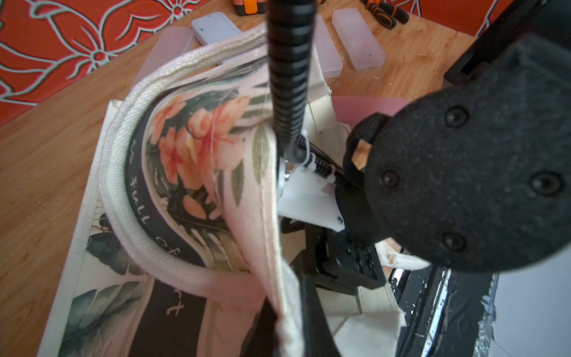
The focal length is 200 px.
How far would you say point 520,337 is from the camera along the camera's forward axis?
0.840 feet

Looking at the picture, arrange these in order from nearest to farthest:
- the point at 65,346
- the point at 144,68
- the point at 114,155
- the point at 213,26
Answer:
the point at 114,155 < the point at 65,346 < the point at 144,68 < the point at 213,26

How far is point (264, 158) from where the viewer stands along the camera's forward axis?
0.089m

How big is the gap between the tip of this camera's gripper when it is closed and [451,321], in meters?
0.301

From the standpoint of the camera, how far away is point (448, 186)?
7.1cm

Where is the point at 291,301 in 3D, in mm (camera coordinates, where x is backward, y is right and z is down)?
(-71, 1, 43)

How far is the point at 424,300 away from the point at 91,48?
30.66 inches

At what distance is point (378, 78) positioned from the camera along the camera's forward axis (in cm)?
45.3

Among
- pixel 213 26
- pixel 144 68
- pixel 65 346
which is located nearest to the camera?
pixel 65 346

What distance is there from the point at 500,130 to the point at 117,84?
0.602 m

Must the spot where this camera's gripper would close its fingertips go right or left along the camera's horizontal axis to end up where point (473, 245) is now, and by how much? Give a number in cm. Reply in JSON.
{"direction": "right", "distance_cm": 6.5}

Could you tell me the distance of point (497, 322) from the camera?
0.262m

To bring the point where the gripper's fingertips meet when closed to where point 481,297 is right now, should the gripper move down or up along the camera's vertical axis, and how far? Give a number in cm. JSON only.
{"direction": "down", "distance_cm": 11.0}

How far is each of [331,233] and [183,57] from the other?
167 mm

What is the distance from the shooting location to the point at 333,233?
137mm

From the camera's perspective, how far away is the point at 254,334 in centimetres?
6.4

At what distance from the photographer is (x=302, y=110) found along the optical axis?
75 millimetres

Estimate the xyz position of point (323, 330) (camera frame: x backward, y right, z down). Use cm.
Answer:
(-6.6, 1.1, 4.8)

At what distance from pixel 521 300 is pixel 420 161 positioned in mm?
373

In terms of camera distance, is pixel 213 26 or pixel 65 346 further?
pixel 213 26

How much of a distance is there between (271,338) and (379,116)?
0.308ft

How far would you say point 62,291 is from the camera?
0.886ft

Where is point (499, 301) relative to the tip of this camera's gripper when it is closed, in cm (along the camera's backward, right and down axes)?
(-17.7, 28.7, 11.5)

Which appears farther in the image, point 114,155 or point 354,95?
point 354,95

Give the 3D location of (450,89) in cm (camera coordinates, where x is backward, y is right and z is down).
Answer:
(-6.9, 5.6, -2.7)

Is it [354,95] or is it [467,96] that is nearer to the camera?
[467,96]

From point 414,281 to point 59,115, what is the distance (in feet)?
2.267
